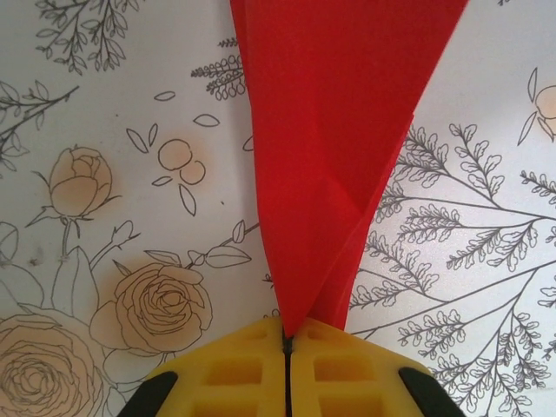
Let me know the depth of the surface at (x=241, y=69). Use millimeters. 86mm
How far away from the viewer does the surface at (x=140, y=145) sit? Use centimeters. 8.7cm
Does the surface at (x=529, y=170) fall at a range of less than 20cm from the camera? yes
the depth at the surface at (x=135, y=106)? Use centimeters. 8.6cm
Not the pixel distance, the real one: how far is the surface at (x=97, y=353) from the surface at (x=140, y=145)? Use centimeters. 5.9cm
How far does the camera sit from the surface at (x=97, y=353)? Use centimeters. 9.4cm
